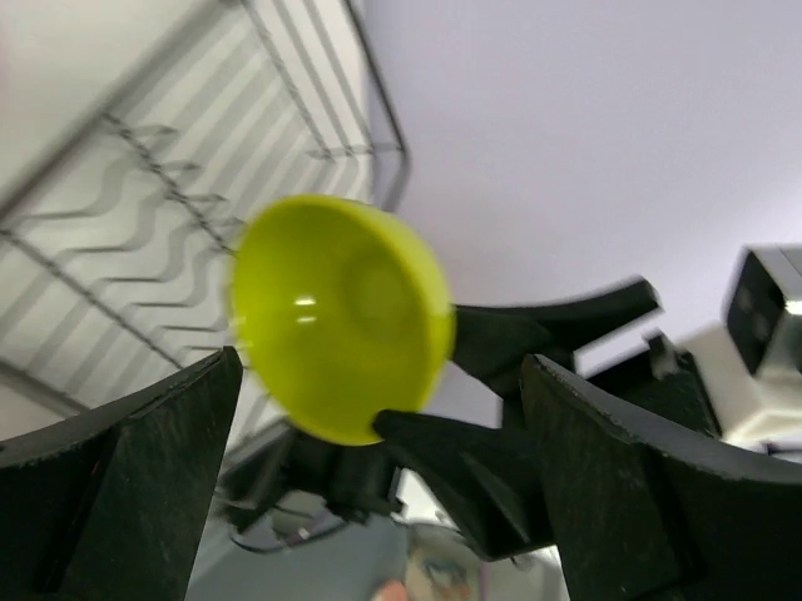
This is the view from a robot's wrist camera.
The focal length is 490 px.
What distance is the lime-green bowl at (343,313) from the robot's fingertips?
It measures 11 cm.
